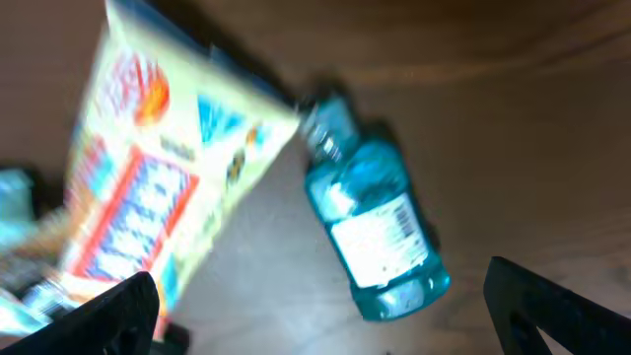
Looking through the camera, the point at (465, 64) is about 0.25 m away.
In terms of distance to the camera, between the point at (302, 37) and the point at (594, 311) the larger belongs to the point at (302, 37).
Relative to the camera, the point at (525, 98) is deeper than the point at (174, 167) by 0.04 m.
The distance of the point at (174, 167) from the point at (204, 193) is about 0.03 m.
